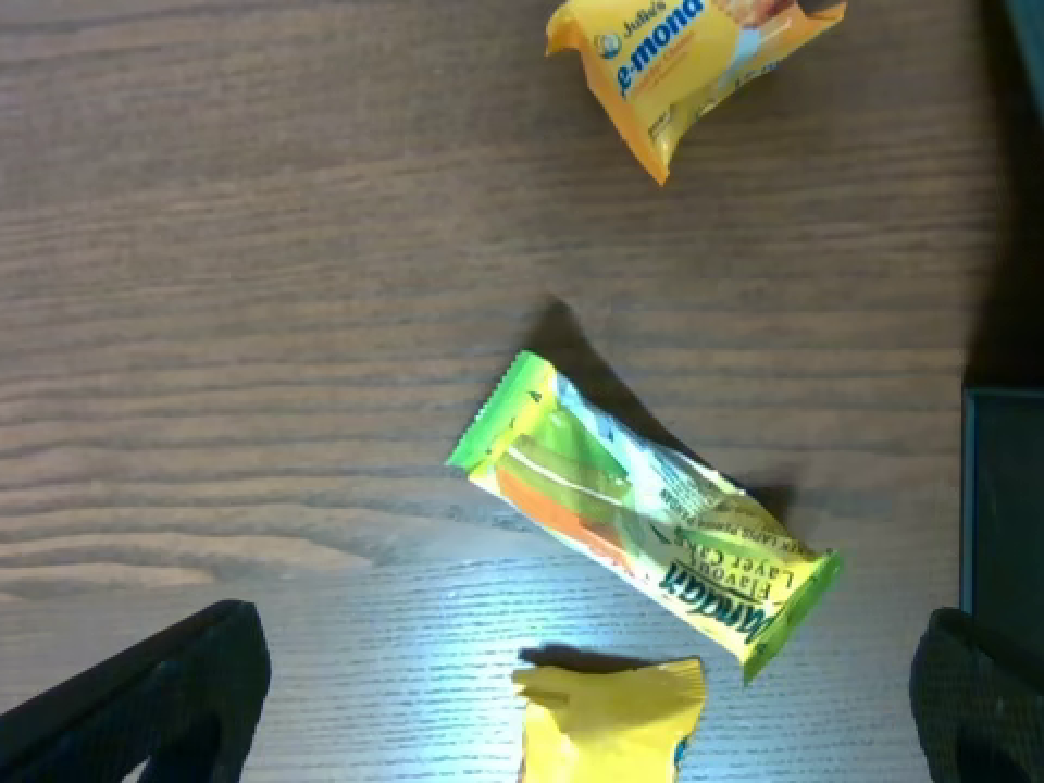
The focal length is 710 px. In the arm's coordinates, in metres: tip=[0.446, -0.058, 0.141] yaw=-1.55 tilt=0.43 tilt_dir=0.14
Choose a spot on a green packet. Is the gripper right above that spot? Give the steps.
Green packet: at (642, 516)
Where the gripper would land: (603, 492)
Offset right in the picture ~ 0.013 m
Offset up in the picture ~ -0.008 m
Picture right, in the arm's axes = (cos(yaw), sin(yaw)) = (cos(-1.55), sin(-1.55)) = (0.021, -1.000)
Picture up, in the arm's axes = (-sin(yaw), cos(yaw)) = (1.000, 0.021)
Move = offset right * picture right + offset up * picture up = 0.013 * (0.021, -1.000) + (-0.008) * (1.000, 0.021) = (-0.008, -0.013) m
Target = tip + move = (0.446, -0.058) + (-0.008, -0.013) = (0.438, -0.071) m
Distance to move = sqrt((-0.008)**2 + (-0.013)**2) = 0.015 m
Lined up (within 0.02 m)? 0.015 < 0.02, so yes
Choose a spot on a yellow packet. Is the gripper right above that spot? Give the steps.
Yellow packet: at (614, 712)
Where the gripper would land: (603, 492)
Offset right in the picture ~ 0.004 m
Offset up in the picture ~ -0.073 m
Picture right, in the arm's axes = (cos(yaw), sin(yaw)) = (cos(-1.55), sin(-1.55)) = (0.021, -1.000)
Picture up, in the arm's axes = (-sin(yaw), cos(yaw)) = (1.000, 0.021)
Move = offset right * picture right + offset up * picture up = 0.004 * (0.021, -1.000) + (-0.073) * (1.000, 0.021) = (-0.073, -0.006) m
Target = tip + move = (0.446, -0.058) + (-0.073, -0.006) = (0.373, -0.064) m
Distance to move = sqrt((-0.073)**2 + (-0.006)**2) = 0.073 m
Lined up (within 0.02 m)? 0.073 >= 0.02, so no
